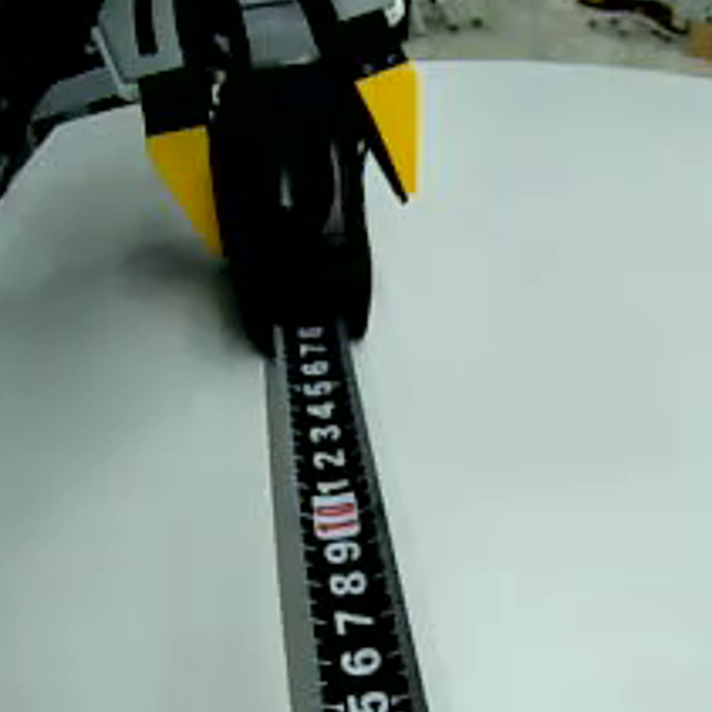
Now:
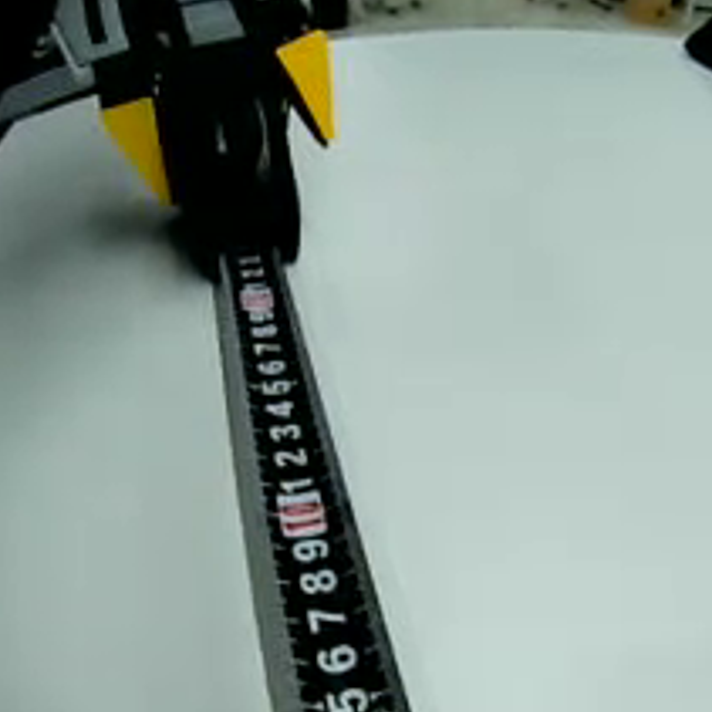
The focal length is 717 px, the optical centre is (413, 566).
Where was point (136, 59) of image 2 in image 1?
[190, 77]
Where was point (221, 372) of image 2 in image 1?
[268, 474]
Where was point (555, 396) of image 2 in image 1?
[653, 541]
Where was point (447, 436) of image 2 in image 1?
[531, 588]
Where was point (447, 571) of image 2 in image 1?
out of view
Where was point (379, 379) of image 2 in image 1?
[454, 503]
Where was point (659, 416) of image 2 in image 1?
out of view
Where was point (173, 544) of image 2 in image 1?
[207, 699]
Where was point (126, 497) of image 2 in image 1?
[153, 629]
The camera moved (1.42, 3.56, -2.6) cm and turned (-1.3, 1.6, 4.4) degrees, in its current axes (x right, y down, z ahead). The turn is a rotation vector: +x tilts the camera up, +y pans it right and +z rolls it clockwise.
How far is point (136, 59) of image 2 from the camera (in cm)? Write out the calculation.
In image 1: (190, 77)
Lens distortion: too large to triangulate
Depth by eye ≈ 22.0 cm
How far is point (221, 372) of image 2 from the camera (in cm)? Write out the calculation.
In image 1: (268, 474)
Lens distortion: too large to triangulate
Depth by eye ≈ 21.7 cm
